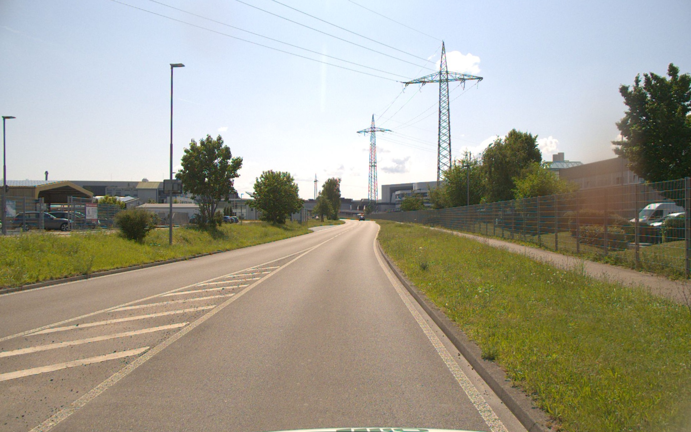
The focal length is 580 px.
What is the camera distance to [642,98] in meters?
29.3

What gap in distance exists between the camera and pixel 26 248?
1555 cm

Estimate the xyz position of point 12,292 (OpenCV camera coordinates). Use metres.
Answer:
(-6.86, 1.55, 11.77)

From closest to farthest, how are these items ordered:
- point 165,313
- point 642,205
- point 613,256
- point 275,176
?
point 165,313 → point 642,205 → point 613,256 → point 275,176

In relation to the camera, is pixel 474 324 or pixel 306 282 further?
pixel 306 282

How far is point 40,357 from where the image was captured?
6.36 meters

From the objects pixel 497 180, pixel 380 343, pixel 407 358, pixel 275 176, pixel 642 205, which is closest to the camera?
pixel 407 358

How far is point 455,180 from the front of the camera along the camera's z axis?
61.8 metres

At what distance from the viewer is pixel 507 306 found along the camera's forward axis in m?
8.62

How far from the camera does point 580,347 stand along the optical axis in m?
5.84

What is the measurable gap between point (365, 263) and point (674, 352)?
13.5m

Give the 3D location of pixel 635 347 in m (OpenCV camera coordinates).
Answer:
(2.94, 1.33, 6.01)

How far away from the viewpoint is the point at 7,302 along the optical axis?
10.7 metres

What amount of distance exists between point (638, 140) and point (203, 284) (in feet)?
77.4

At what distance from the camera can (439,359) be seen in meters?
6.37

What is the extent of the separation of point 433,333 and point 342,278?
23.0 ft

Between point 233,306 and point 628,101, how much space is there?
26.5m

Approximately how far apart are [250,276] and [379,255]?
27.8 feet

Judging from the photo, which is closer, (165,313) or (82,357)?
(82,357)

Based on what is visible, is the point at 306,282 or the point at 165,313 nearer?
the point at 165,313

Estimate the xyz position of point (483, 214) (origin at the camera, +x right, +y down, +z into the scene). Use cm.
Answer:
(869, 14, 3824)

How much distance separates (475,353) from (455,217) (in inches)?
1846

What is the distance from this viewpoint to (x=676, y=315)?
749 cm
